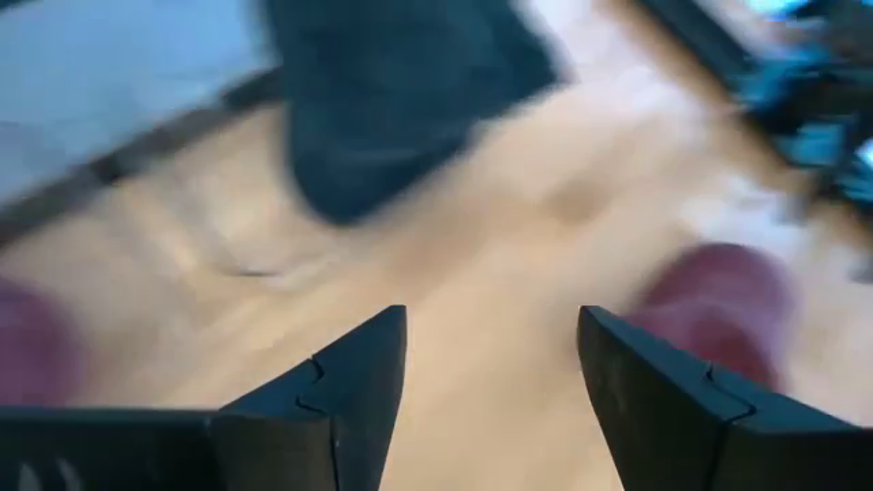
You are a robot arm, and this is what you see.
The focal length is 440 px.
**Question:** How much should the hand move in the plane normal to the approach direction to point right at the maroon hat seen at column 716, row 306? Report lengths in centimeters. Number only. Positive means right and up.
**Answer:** (22.9, -12.1)

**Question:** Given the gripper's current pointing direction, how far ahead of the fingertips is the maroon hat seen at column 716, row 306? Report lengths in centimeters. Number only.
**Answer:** 24.7

